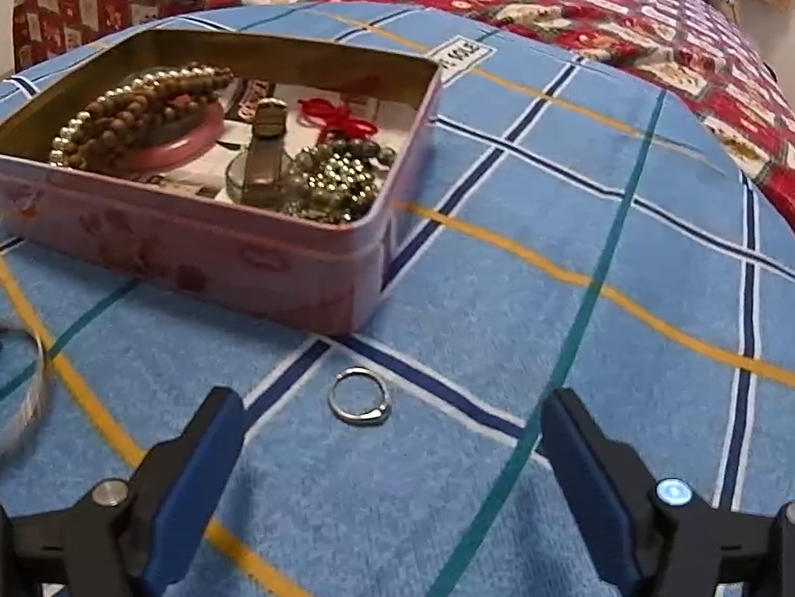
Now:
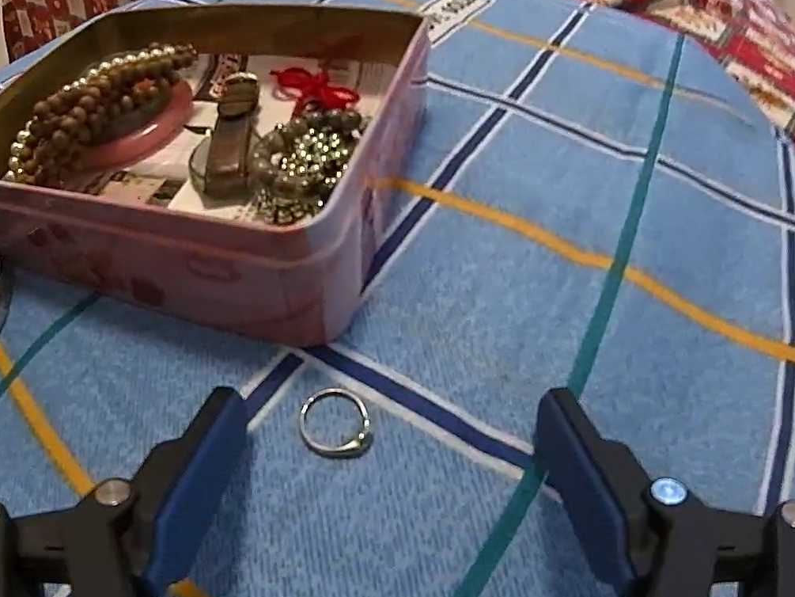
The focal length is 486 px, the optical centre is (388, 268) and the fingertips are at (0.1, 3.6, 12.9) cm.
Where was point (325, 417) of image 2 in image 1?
[351, 392]
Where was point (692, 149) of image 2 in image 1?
[666, 192]
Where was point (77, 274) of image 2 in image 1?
[120, 260]
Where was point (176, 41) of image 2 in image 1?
[212, 63]
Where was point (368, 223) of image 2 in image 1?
[388, 236]
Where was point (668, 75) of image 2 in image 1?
[648, 127]
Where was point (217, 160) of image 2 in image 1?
[252, 173]
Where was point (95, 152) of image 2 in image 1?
[136, 155]
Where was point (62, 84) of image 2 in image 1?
[106, 89]
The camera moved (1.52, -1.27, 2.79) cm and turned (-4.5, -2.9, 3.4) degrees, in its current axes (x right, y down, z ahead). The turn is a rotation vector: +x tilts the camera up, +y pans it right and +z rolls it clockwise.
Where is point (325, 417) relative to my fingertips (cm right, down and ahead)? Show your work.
In image 1: (351, 392)
Lens distortion: small
Corrected for the turn = (351, 392) rotated by (4.5, 2.9, -3.4) degrees = (382, 353)
Shift in y = 353 - 417 = -64 px
Pixels from centre = 353 - 268 = 85 px
Depth = (focal length * move down - pixels from centre * move ahead) / shift = (486 * (-1.27) - 85 * 2.79) / (-64) = (-617.22 - 237.15) / (-64) = -854.37 / (-64) = 13.3 cm
Right of the camera = (x - centre x) * depth / focal length = (325 - 388) * 13.3 / 486 = -1.7 cm
Down from the camera = (y - centre y) * depth / focal length = (417 - 268) * 13.3 / 486 = 4.1 cm
Offset = (right, down, depth) - fingertips = (-1.7, 4.1, 13.3) - (0.1, 3.6, 12.9) = (-1.8, 0.5, 0.4) cm
Is that point where the fingertips would close? yes
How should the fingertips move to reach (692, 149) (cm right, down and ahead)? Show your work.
In image 1: (666, 192)
Lens distortion: too large to triangulate
Depth: about 20.6 cm
Right of the camera: about 15.4 cm
Down from the camera: about -6.1 cm
Offset = (right, down, depth) - fingertips = (15.4, -6.1, 20.6) - (0.1, 3.6, 12.9) = (15.3, -9.7, 7.7) cm
Is that point where the fingertips would close? no
